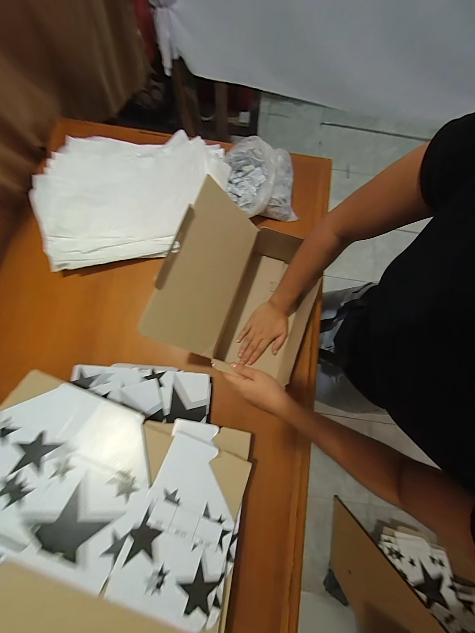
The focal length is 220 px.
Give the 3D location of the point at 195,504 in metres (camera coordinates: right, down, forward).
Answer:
(-0.066, 0.291, 0.339)

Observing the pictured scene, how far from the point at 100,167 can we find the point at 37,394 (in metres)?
0.513

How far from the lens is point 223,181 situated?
0.533 metres

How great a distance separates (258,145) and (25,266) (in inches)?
23.99

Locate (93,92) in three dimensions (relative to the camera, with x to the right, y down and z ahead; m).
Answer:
(-0.412, -0.642, 0.628)

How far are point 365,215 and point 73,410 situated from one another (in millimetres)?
531

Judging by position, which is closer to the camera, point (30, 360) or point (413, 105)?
point (30, 360)

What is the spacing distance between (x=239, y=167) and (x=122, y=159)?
291 millimetres

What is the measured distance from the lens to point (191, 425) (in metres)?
0.397

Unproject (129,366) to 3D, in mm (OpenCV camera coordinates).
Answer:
(-226, 105, 459)

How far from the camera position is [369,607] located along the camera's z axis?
76.4 cm

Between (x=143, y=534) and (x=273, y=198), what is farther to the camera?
(x=273, y=198)

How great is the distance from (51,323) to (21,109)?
1.640ft

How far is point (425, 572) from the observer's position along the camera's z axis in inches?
31.42

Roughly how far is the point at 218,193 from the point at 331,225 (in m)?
0.189

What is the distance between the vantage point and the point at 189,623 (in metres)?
0.280

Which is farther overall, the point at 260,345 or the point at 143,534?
the point at 260,345

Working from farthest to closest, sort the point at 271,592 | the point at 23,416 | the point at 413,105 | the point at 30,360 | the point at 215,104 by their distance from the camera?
1. the point at 215,104
2. the point at 413,105
3. the point at 30,360
4. the point at 271,592
5. the point at 23,416

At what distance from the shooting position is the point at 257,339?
48.8cm

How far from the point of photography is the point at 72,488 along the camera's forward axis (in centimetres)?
32.0

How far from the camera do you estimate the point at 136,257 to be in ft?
1.681

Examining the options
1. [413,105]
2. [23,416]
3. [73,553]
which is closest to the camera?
[73,553]

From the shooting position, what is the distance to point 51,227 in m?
0.488
